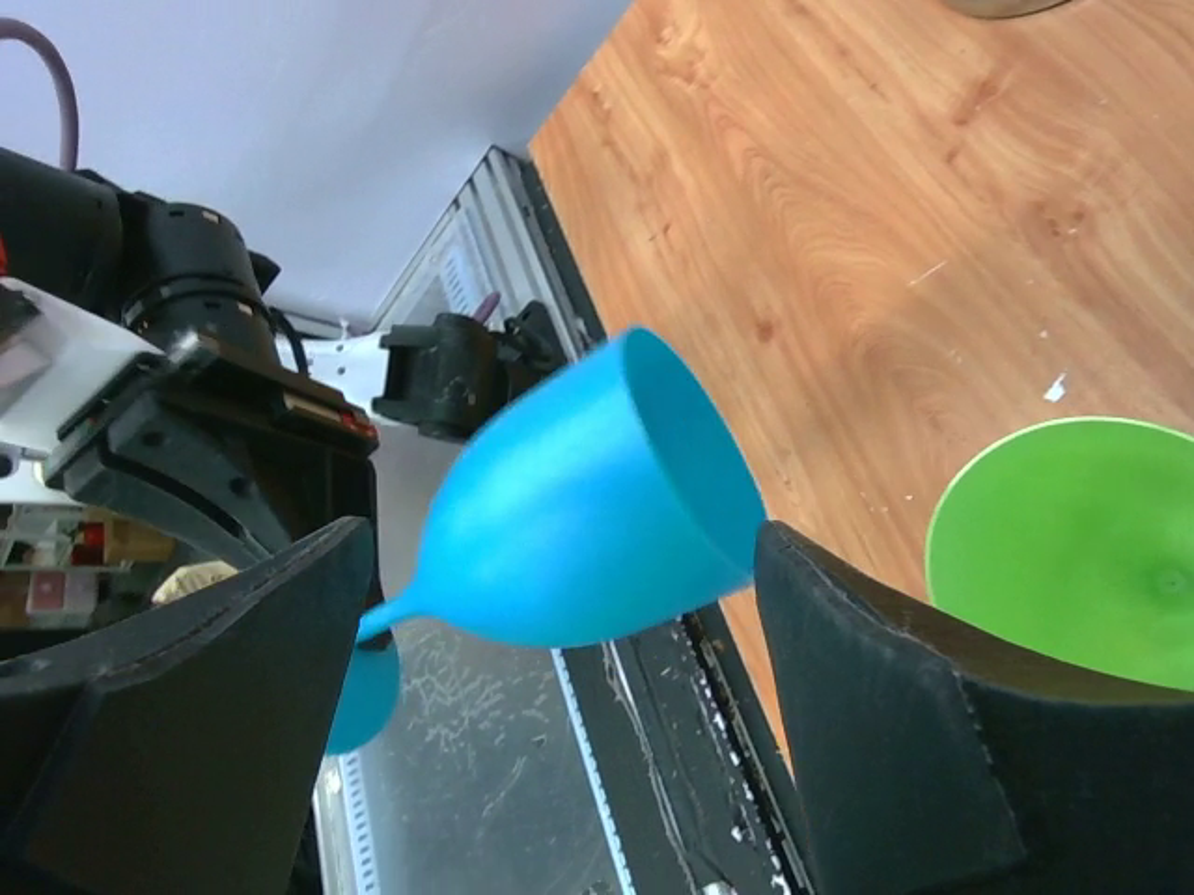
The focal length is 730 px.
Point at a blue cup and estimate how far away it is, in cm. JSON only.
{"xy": [594, 517], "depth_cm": 19.0}
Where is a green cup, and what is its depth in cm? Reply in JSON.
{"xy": [1058, 550], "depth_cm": 24.4}
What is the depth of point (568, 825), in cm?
53.2
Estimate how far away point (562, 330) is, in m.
0.62
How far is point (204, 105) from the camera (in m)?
0.63
